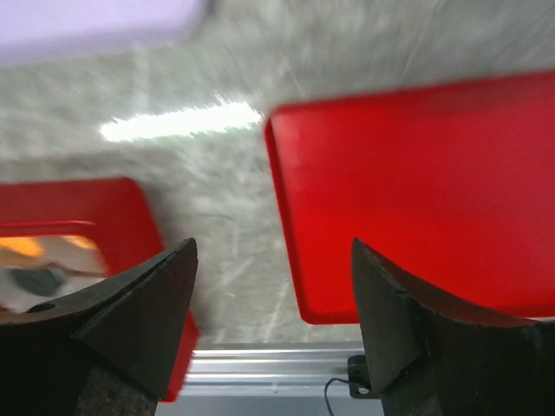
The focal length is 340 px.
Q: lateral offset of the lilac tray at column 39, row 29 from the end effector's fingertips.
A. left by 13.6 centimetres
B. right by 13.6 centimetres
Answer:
A
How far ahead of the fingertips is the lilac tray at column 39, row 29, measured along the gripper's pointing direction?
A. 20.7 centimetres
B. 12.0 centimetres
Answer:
B
